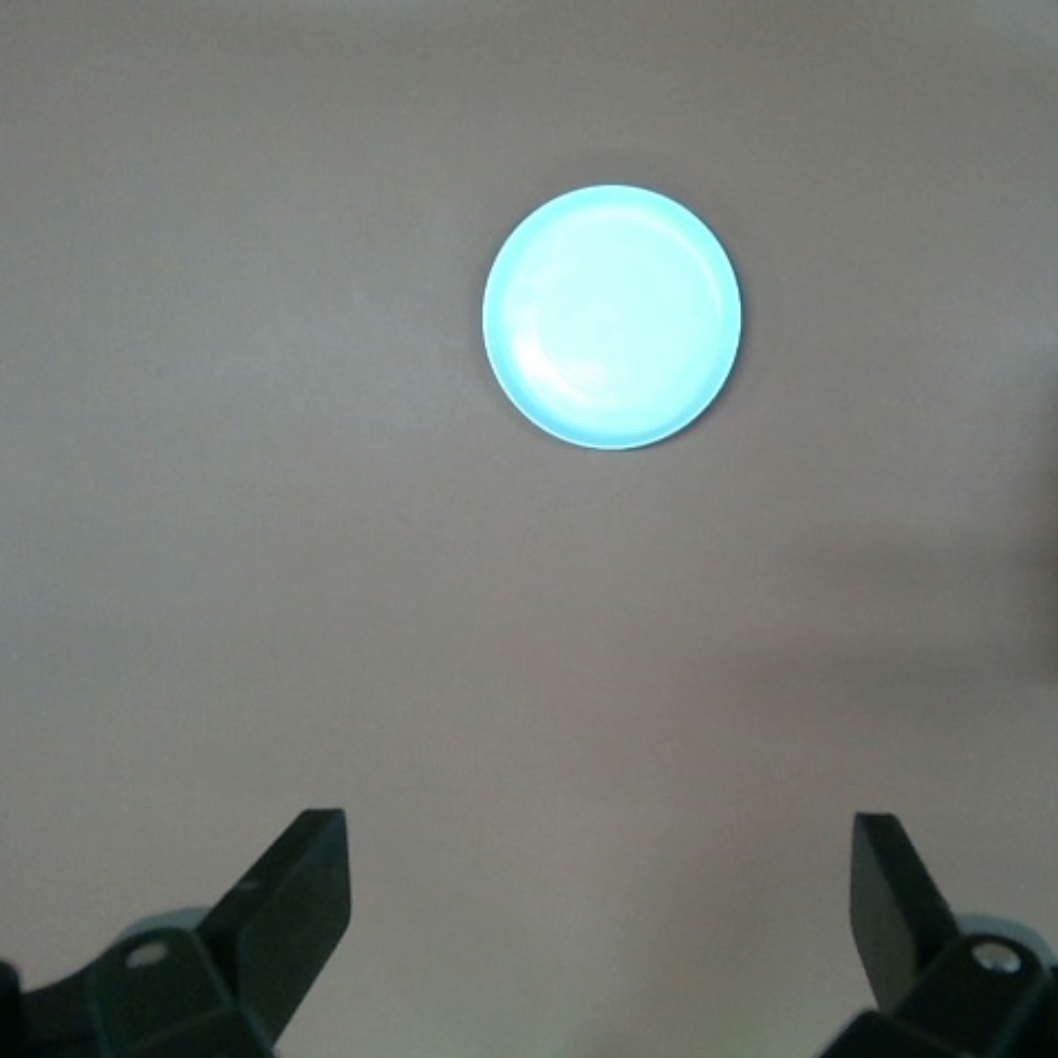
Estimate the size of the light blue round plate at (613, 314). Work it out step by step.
Real size: about 18.6 cm
Edge pixels: (612, 186), (612, 448)
Size in pixels = 448 - 186 = 262 px
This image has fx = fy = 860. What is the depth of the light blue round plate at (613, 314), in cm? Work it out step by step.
Distance = focal length * real size / size in pixels = 860 * 18.6 / 262 = 61.1 cm
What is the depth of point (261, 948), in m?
0.118
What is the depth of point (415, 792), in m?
0.677
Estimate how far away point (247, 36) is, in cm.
61.4
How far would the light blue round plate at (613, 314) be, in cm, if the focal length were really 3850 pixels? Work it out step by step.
Distance = focal length * real size / size in pixels = 3850 * 18.6 / 262 = 273.3 cm
